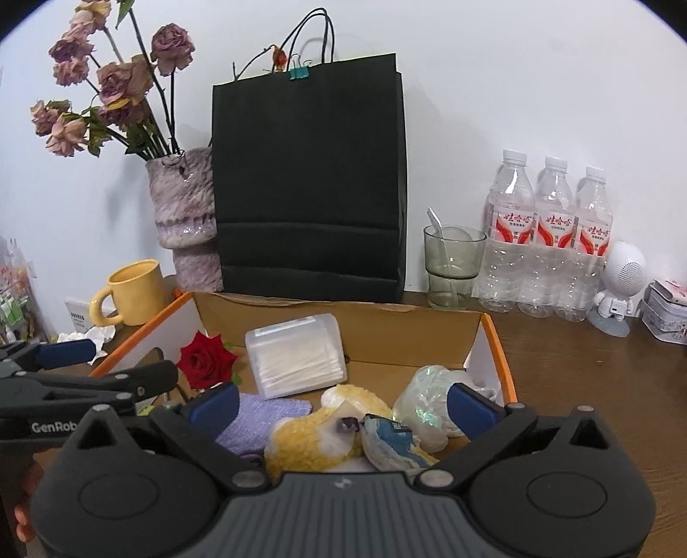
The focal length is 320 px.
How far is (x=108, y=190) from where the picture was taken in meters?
0.591

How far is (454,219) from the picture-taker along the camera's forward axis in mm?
437

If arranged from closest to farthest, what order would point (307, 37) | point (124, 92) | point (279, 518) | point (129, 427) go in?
point (279, 518) < point (129, 427) < point (124, 92) < point (307, 37)

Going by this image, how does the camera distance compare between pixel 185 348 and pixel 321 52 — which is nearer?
pixel 185 348

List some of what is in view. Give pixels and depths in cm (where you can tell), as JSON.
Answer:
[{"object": "glass", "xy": [450, 265]}, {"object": "counter", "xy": [601, 386], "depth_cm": 27.1}, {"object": "yellow plush toy", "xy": [318, 433], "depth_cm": 18.7}, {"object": "crinkled bag", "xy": [429, 402], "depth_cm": 21.2}]

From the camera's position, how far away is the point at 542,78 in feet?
0.947

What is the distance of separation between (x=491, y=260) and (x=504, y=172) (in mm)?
122

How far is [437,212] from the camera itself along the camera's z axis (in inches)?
17.32

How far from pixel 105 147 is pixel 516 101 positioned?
85.1 centimetres

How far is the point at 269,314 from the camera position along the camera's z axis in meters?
0.340

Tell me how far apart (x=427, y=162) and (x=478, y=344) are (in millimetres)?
269

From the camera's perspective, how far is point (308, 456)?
0.575ft

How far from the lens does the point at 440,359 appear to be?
1.047 ft

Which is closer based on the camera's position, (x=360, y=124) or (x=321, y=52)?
(x=360, y=124)

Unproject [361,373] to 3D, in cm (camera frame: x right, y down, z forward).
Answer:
(1.7, 6.7, 32.6)

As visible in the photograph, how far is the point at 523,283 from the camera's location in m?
0.401

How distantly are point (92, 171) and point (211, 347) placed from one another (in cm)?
71.4

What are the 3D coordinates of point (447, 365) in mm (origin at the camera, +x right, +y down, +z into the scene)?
(108, 60, 320)
